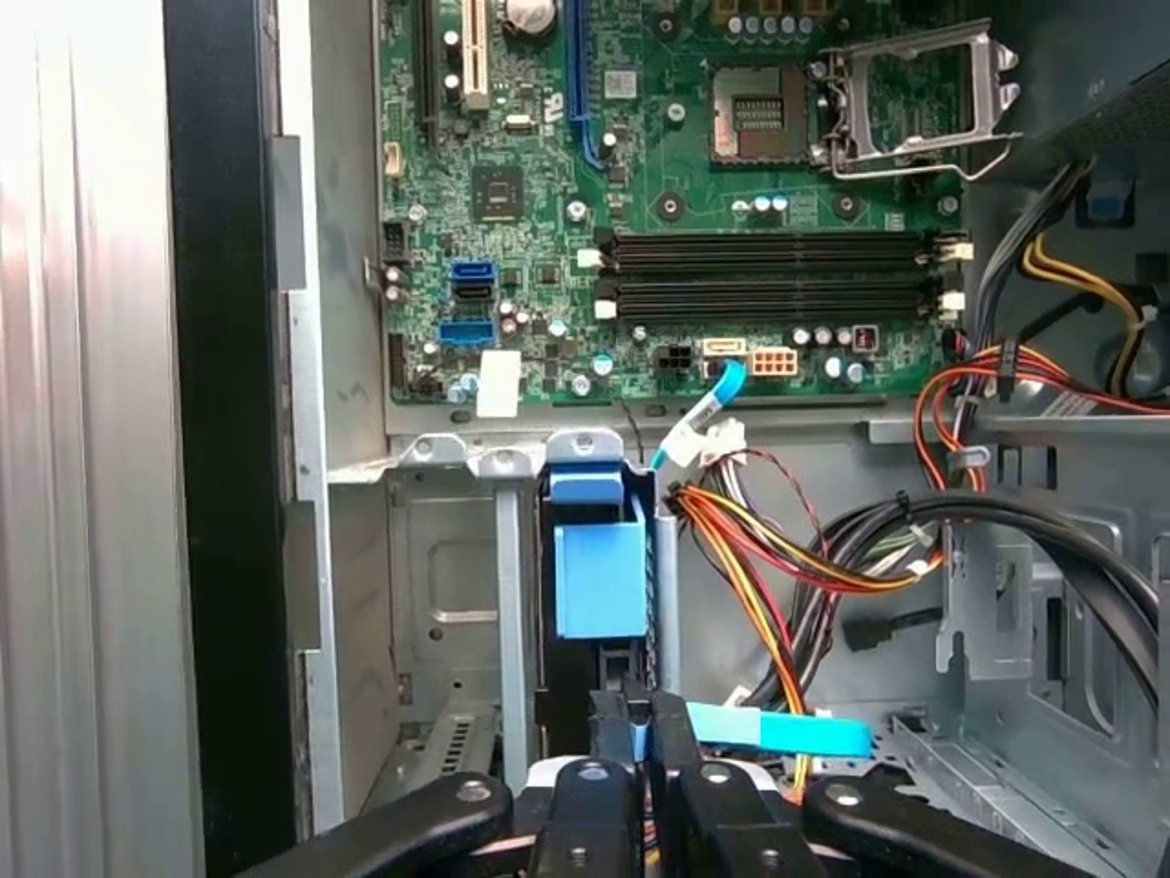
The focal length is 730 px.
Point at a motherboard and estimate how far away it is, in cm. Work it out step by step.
Pixel: (615, 209)
Edge pixels: (384, 202), (960, 202)
Apparent span = 960 - 384 = 576 px
Real span ~ 24.1 cm
Distance from the camera = focal length * real span / apparent span = 730 * 24.1 / 576 = 30.5 cm
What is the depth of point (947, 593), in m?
0.267
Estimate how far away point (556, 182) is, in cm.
30.0
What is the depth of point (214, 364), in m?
0.145
